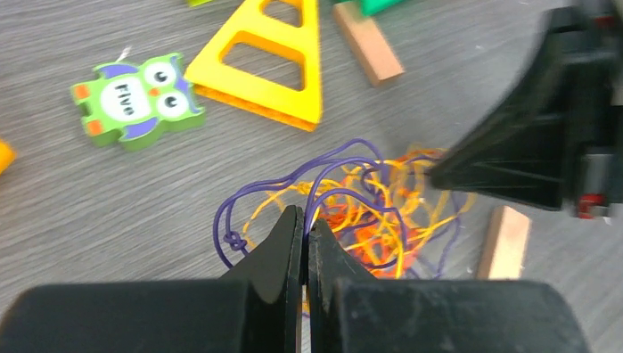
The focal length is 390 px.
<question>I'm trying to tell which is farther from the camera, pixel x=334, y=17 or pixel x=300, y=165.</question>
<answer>pixel x=334, y=17</answer>
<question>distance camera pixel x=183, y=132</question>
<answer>about 10.3 in</answer>
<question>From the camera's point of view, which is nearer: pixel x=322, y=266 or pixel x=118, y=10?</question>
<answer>pixel x=322, y=266</answer>
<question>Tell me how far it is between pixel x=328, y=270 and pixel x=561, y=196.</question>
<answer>about 7.5 in</answer>
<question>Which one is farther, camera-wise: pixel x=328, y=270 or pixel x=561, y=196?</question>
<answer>pixel x=561, y=196</answer>
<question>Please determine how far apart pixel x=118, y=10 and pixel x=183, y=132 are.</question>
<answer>about 4.1 in</answer>
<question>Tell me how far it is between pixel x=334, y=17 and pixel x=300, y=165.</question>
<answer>about 5.4 in</answer>
